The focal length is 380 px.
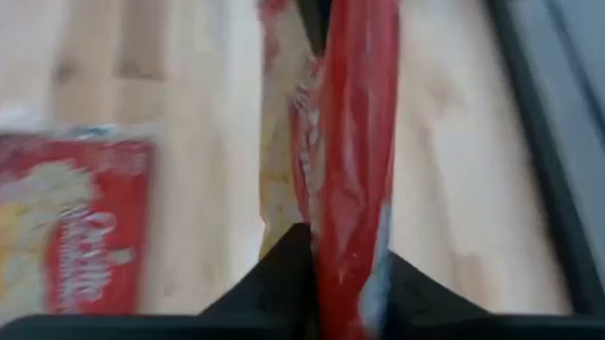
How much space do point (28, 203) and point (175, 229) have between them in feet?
0.305

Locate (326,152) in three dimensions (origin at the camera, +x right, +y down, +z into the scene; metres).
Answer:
(0.005, -0.003, 0.074)

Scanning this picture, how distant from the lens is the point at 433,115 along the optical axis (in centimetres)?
34.1

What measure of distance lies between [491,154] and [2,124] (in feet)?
1.265

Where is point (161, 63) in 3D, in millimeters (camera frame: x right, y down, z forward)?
(-112, -85, 296)

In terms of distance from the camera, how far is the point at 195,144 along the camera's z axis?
27.9cm

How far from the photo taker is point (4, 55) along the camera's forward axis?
0.268 m

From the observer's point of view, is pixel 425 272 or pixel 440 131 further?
pixel 440 131

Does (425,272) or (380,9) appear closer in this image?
(380,9)

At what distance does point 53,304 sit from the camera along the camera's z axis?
214 millimetres

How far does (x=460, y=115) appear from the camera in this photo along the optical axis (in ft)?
1.142

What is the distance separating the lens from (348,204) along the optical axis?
0.071 meters

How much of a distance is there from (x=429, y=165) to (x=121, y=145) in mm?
240

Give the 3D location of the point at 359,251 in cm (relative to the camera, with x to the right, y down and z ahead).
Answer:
(1.0, 1.5, 7.0)

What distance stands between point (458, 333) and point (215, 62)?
29.8 centimetres

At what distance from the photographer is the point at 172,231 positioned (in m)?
0.252

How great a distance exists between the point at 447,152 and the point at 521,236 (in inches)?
3.58

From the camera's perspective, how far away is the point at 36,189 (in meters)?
0.234

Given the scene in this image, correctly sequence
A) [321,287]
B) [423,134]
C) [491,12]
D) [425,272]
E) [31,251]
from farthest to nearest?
[491,12] > [423,134] > [425,272] > [31,251] > [321,287]

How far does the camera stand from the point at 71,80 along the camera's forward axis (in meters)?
0.273

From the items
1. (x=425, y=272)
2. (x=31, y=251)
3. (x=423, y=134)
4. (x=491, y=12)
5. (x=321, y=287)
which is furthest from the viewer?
(x=491, y=12)

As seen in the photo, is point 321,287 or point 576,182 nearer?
point 321,287

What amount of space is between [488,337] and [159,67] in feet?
0.996
